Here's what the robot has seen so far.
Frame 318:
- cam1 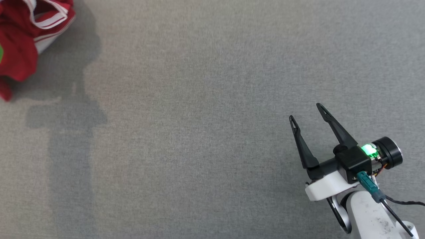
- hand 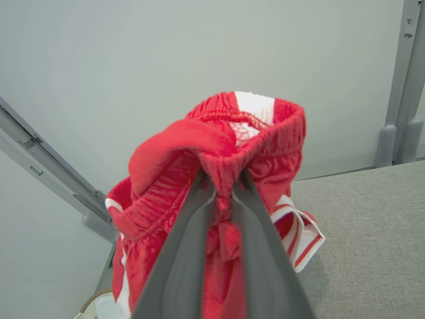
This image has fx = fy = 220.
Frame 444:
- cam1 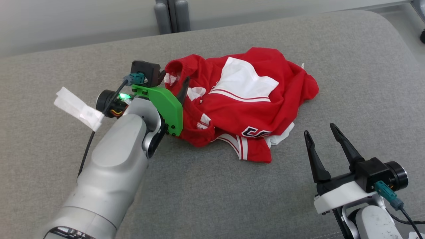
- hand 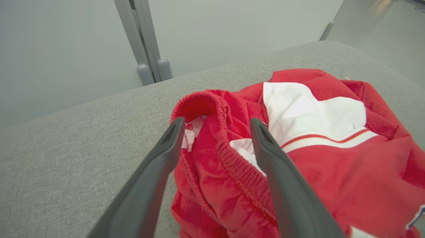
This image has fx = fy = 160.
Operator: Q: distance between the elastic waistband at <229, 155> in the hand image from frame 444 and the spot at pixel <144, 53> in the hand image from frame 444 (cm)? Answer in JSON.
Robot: {"result_cm": 50.9}
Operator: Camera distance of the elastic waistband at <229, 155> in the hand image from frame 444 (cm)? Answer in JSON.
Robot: {"result_cm": 11.3}
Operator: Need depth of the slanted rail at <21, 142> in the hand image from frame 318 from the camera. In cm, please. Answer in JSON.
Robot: {"result_cm": 57.0}
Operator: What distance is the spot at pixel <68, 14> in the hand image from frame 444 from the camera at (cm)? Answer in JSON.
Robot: {"result_cm": 35.2}
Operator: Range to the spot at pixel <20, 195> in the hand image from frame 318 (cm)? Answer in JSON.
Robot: {"result_cm": 53.7}
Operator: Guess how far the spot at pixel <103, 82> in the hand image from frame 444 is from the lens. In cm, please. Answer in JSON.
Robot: {"result_cm": 50.6}
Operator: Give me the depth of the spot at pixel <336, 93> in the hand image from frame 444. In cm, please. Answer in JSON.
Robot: {"result_cm": 20.8}
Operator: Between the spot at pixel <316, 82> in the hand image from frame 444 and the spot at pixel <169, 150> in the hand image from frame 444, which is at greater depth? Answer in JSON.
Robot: {"result": "spot at pixel <316, 82> in the hand image from frame 444"}
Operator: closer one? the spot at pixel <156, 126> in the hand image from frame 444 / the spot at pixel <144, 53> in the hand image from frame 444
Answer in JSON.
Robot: {"result": "spot at pixel <156, 126> in the hand image from frame 444"}
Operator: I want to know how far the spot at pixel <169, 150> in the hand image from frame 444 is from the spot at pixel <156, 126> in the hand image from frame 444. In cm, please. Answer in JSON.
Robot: {"result_cm": 15.9}
